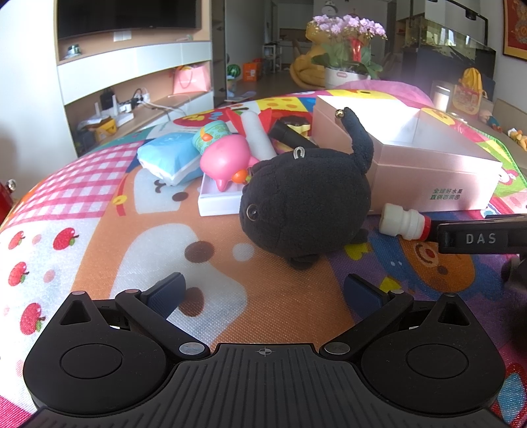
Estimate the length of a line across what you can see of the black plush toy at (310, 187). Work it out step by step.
True span ~ 8.0 cm
Edges: (247, 183), (371, 191)
Span in pixels = sqrt((371 - 247)**2 + (191 - 183)**2) = 124 px
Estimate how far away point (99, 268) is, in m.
0.16
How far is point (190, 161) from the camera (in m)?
0.24
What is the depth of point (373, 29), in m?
0.91
